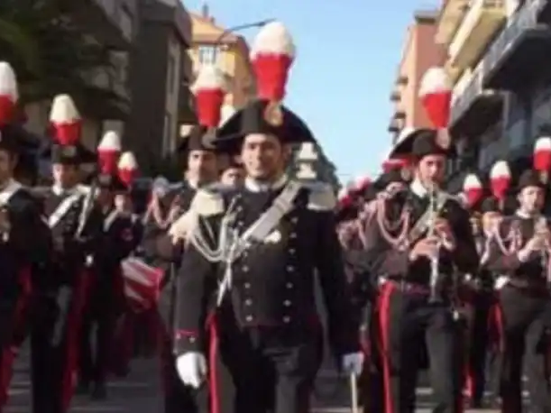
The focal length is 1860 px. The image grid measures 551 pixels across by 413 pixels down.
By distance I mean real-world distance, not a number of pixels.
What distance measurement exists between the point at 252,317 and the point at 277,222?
42 centimetres

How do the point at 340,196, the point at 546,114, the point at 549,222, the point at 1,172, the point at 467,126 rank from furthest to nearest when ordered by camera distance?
the point at 467,126, the point at 546,114, the point at 340,196, the point at 549,222, the point at 1,172

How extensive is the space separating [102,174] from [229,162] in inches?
178

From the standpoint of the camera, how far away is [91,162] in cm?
1290

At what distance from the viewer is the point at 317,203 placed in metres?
8.07

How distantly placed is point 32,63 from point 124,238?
603 cm

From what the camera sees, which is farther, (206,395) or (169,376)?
(169,376)

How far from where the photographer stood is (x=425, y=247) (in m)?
10.5

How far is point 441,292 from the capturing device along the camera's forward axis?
10607 mm

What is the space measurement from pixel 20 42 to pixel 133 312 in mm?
4139

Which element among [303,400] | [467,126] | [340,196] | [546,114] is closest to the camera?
[303,400]

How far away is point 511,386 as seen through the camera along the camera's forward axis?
13.5 metres

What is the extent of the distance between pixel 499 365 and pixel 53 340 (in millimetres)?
3661

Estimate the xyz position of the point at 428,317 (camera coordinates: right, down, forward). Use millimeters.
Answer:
(875, 635, 10600)

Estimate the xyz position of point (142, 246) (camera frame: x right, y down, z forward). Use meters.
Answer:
(-0.98, 0.29, 13.62)

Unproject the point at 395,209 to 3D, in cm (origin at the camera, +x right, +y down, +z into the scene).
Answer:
(70, 2, 1084)

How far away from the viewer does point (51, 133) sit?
13.6 m

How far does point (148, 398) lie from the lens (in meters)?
15.7

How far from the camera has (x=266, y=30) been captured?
8.17m

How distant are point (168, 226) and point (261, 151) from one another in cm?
413

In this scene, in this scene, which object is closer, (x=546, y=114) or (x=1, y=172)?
(x=1, y=172)

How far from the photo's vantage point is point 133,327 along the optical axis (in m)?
19.1

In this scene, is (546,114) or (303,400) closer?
(303,400)
